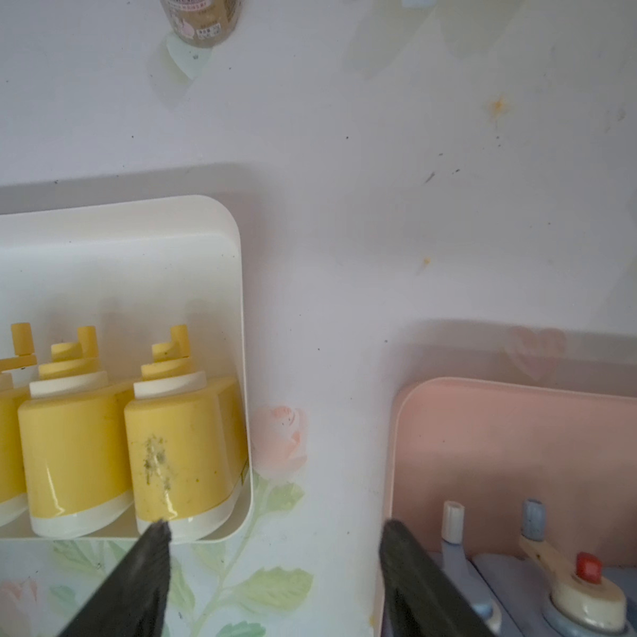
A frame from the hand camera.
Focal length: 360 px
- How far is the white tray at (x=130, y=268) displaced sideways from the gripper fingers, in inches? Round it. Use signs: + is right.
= -4
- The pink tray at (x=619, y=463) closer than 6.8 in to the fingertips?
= no
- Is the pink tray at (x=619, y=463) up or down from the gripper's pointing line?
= down
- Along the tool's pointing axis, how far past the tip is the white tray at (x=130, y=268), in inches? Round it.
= 7
